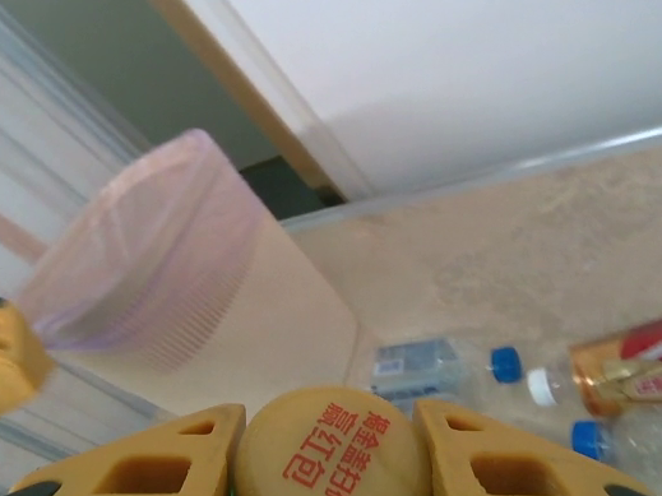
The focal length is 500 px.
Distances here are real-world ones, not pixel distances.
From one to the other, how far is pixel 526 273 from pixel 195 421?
0.519 metres

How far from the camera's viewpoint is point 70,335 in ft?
1.341

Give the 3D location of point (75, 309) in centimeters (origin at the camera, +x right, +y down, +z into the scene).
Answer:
(-20.0, 4.8, 39.1)

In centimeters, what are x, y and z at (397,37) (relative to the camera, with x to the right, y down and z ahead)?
(8.7, -27.6, 65.4)

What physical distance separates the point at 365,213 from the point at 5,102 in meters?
0.575

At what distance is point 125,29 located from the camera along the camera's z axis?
2.325 m

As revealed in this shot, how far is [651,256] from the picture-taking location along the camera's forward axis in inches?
18.59

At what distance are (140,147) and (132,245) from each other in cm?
31.8

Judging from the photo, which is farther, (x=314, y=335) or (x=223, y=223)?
(x=314, y=335)

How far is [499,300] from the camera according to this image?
1.783ft

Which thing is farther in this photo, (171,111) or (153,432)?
(171,111)

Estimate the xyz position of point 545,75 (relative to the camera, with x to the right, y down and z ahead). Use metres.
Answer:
(0.268, -0.216, 0.626)

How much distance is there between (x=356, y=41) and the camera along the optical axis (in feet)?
2.232

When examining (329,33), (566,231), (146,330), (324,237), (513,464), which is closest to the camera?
(513,464)

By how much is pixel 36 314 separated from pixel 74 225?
0.115m

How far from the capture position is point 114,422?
31.83 inches

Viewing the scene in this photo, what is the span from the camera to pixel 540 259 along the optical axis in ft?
1.788

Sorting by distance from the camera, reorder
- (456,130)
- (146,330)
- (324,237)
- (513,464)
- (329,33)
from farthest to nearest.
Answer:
(324,237), (456,130), (329,33), (146,330), (513,464)

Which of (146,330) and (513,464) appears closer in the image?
(513,464)

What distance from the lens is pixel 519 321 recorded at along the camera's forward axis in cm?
51.1

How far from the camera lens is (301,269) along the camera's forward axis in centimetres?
55.4

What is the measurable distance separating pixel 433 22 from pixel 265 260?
1.214 feet
